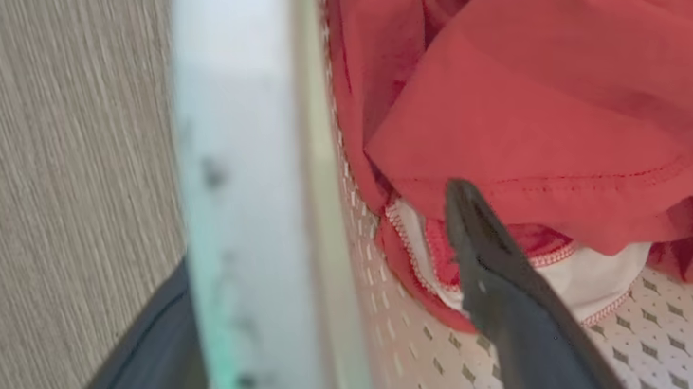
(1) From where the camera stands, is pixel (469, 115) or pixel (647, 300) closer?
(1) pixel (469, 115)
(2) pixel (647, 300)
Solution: (1) pixel (469, 115)
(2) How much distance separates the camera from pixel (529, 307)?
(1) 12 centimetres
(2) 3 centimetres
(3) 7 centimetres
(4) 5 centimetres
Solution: (3) 7 centimetres
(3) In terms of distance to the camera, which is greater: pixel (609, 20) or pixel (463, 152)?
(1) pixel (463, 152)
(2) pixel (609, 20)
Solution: (1) pixel (463, 152)
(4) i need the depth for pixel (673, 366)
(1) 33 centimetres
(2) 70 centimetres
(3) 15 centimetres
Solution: (3) 15 centimetres
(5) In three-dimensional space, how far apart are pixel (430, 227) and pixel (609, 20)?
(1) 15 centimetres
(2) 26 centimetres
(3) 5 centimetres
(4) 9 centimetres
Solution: (4) 9 centimetres
